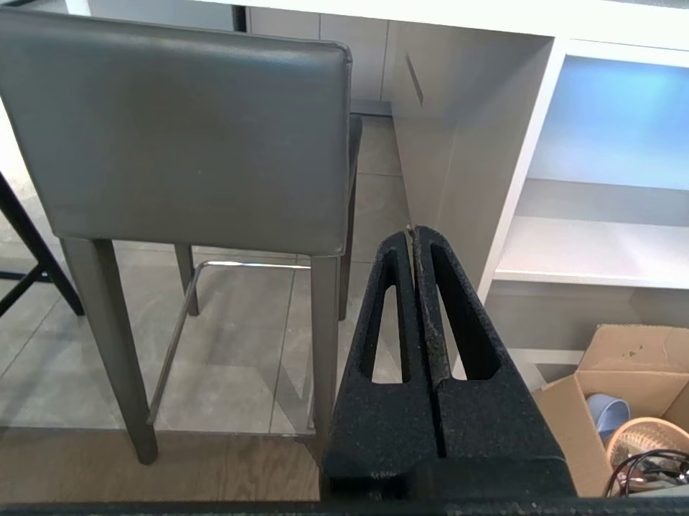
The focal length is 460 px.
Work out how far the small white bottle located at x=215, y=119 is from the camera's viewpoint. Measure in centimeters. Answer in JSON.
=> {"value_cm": null}
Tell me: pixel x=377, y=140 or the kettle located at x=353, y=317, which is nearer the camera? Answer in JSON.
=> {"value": null}
Give a pixel on a grey stool, and its distance along the optical axis in centimeters. Answer in JSON.
=> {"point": [180, 135], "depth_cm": 54.1}
